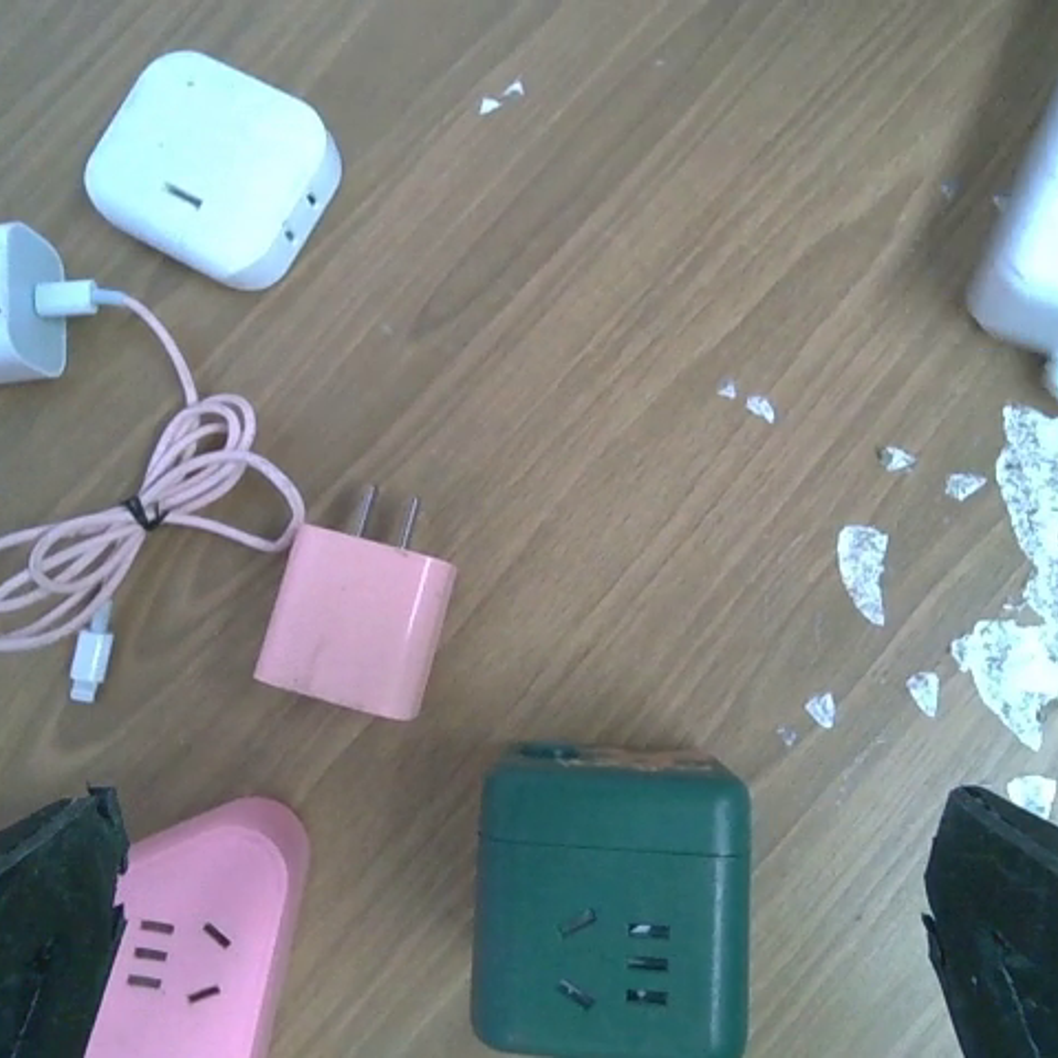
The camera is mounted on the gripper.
Write the position of the pink charger relative to the camera as x, y, z, in meters, using the axes x forward, y left, z up.
(0.217, 0.039, -0.022)
